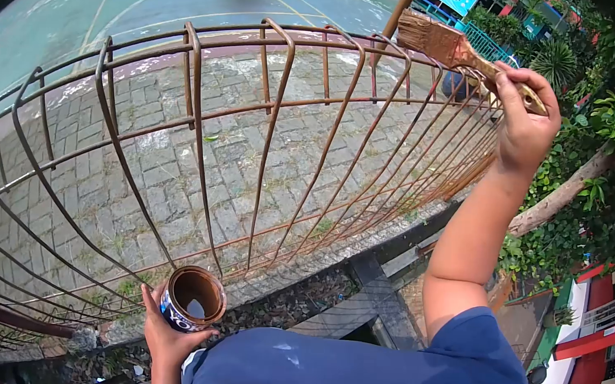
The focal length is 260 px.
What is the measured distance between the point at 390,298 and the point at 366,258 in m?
0.34

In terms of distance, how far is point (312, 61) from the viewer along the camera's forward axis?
213.4 cm

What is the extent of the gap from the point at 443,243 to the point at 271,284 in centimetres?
87.3

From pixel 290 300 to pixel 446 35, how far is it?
152.4 centimetres

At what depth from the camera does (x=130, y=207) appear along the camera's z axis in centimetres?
103.1

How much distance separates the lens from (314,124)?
1.71 metres

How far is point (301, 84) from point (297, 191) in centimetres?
101.3

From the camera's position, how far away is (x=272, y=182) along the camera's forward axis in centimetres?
136.4

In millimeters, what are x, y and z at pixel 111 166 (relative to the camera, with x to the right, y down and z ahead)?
(-1065, -160, 1084)

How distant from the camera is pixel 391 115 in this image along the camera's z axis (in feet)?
6.71

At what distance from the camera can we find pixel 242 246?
3.733 feet

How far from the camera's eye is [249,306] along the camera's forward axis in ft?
4.39

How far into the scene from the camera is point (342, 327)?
1384mm

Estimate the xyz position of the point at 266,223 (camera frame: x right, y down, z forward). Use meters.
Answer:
(-0.200, 0.152, 1.242)

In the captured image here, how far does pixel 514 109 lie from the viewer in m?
0.17

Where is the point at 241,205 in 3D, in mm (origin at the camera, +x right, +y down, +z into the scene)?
(-331, 66, 1249)

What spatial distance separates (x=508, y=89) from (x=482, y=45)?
9100 mm

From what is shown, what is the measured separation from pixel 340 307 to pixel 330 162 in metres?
0.89
